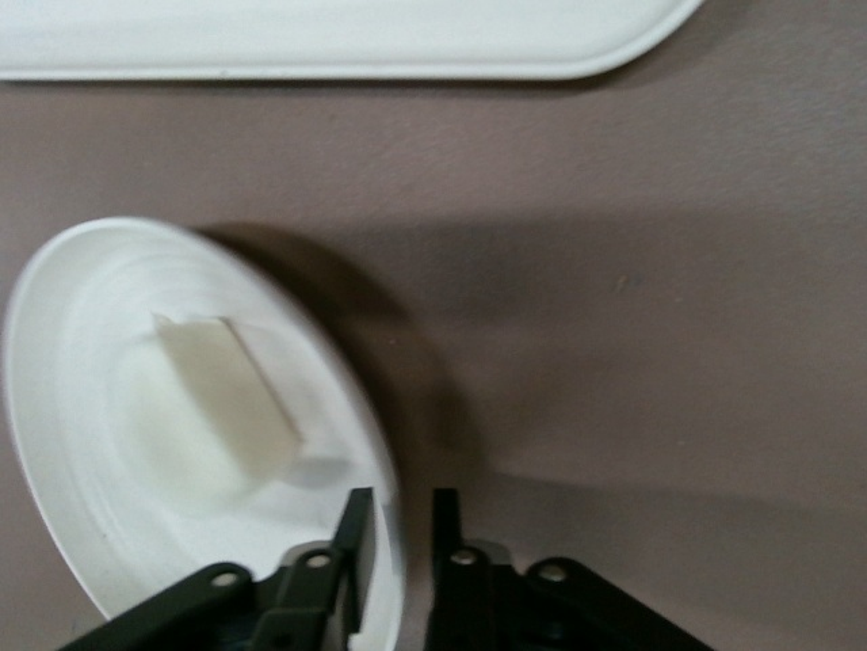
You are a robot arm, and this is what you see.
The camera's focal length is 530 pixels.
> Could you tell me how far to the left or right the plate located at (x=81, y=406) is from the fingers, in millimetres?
145 mm to the left.
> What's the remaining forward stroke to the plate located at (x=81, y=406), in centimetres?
6.9 cm.
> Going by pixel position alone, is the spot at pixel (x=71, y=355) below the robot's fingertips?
No.
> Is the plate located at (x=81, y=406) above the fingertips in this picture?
Yes.
